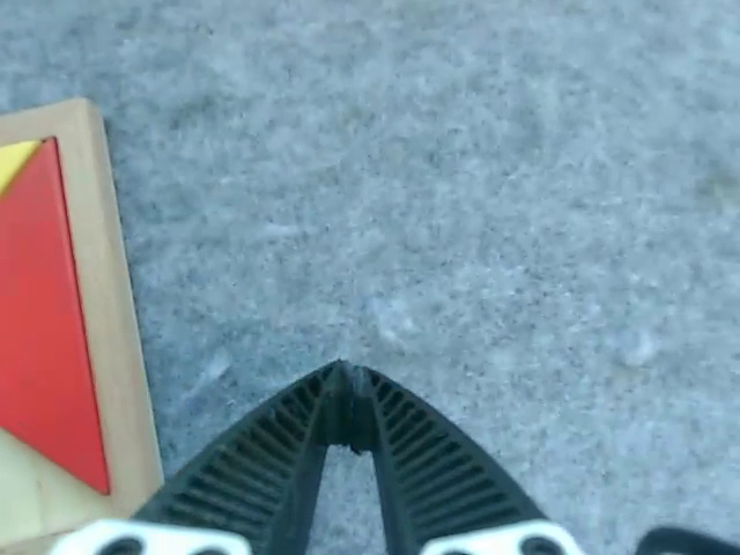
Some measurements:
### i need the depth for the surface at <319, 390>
The surface at <319, 390> sits about 11.7 cm away.

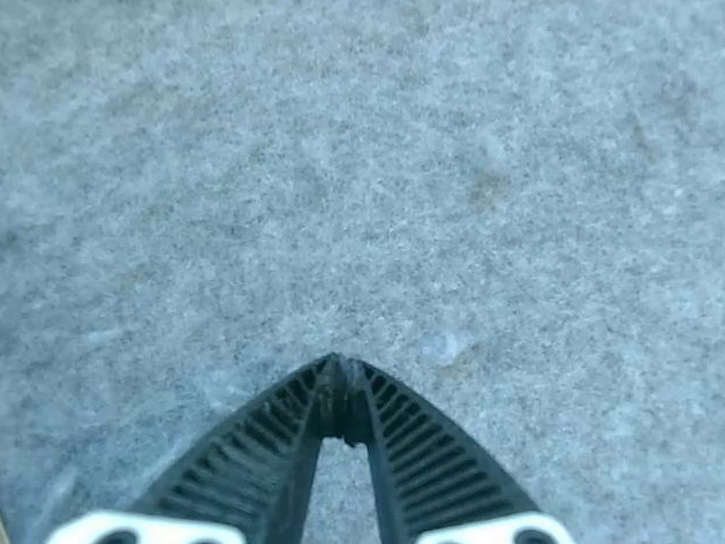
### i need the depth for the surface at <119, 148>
The surface at <119, 148> sits about 17.1 cm away.

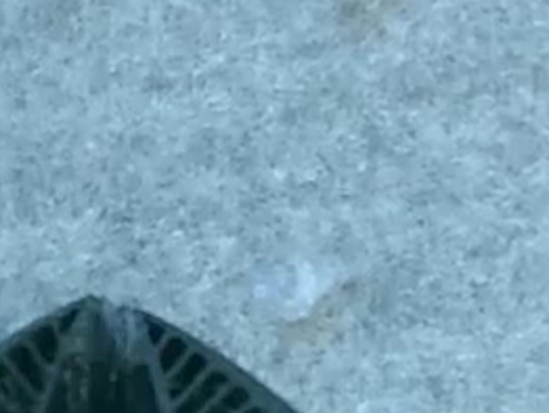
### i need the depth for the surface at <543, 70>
The surface at <543, 70> sits about 17.2 cm away.

